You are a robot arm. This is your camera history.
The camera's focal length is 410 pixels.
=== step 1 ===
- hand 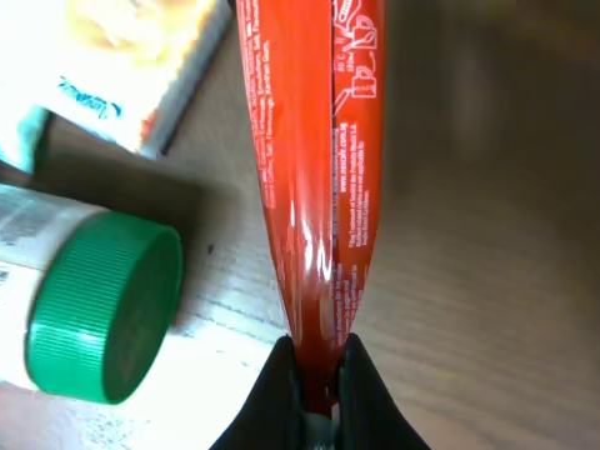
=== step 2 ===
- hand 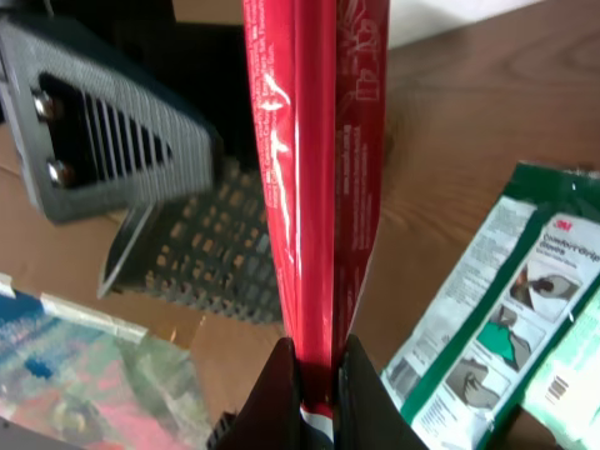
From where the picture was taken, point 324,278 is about 7.6 centimetres away.
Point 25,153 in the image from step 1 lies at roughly 17.8 centimetres from the camera.
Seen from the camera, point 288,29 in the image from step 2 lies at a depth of 7.0 centimetres.
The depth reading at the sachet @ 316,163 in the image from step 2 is 7.3 centimetres.
